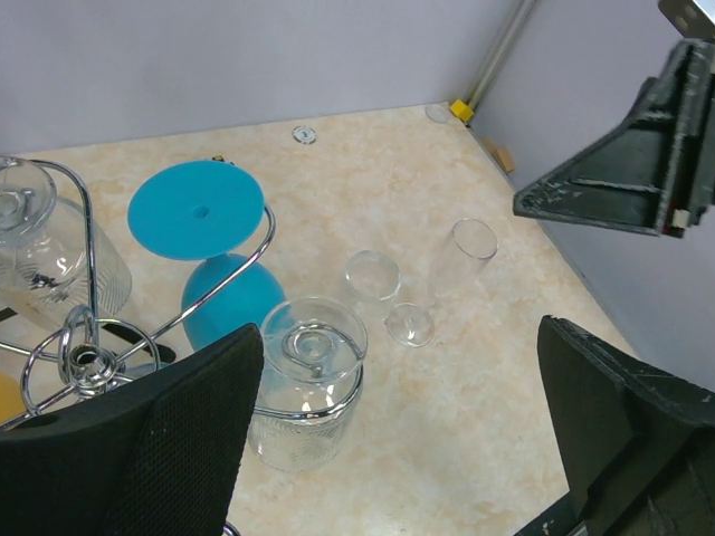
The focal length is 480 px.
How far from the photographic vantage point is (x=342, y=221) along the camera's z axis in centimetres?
74.4

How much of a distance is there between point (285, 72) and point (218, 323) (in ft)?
1.720

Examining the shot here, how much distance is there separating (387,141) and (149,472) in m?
0.833

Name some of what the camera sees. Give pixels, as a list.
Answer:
- clear wine glass [305,380]
- back clear glass [31,246]
- blue wine glass [225,304]

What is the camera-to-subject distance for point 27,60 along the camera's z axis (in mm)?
586

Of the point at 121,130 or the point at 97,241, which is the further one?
the point at 121,130

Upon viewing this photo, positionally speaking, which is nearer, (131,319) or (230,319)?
(230,319)

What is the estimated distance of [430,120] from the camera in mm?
938

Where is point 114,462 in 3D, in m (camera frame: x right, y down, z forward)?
(-0.036, 0.029, 0.074)

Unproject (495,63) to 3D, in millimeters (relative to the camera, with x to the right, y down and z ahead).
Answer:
(268, -397, 909)

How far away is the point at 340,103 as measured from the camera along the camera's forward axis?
0.857m

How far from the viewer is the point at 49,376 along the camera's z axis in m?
0.532

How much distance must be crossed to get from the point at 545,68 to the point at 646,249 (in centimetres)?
36.7

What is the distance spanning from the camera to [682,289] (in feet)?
2.360

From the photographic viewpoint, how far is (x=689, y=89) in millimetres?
220

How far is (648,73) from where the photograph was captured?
681 millimetres

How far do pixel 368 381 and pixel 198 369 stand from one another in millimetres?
526

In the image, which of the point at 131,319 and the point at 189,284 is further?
the point at 131,319
